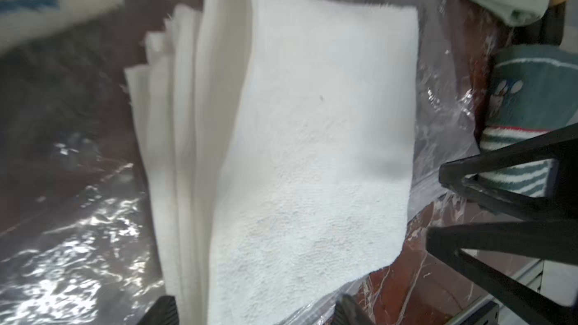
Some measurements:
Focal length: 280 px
**would 5 centimeters of forward travel leave the gripper short of the white towel at (274, 105)**
Yes

**What is the lateral distance, with direction, from the gripper tips to the white towel at (274, 105)?**
Right by 1.0 centimeters

